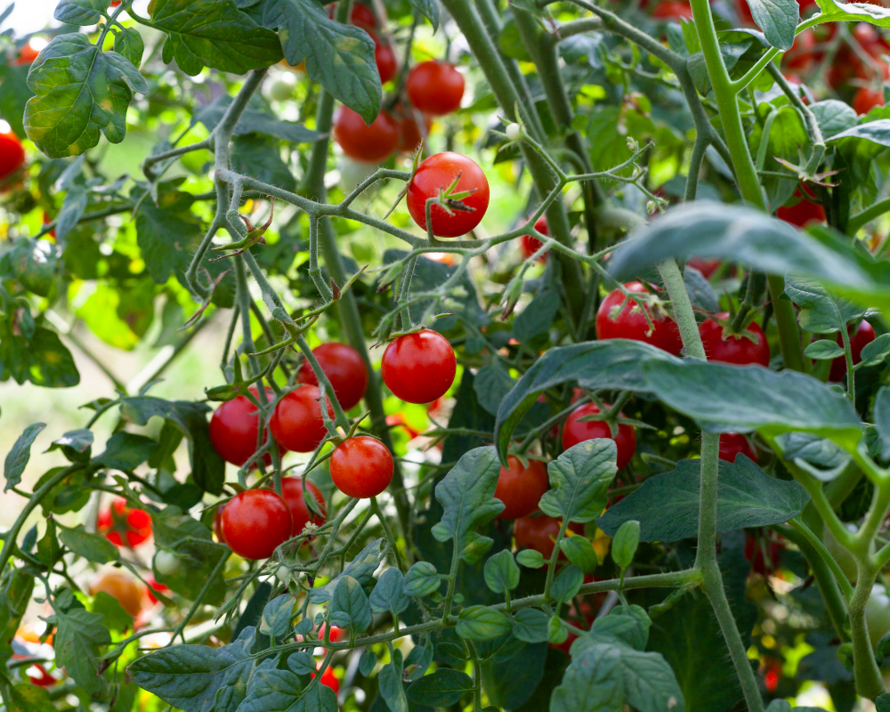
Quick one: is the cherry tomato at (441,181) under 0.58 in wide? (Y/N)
N
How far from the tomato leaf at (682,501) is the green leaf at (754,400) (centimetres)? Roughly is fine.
10
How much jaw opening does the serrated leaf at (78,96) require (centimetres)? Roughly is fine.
4
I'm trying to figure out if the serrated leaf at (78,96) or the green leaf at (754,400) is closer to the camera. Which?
green leaf
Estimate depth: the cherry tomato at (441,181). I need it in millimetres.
362
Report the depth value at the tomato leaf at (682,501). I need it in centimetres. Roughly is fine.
37
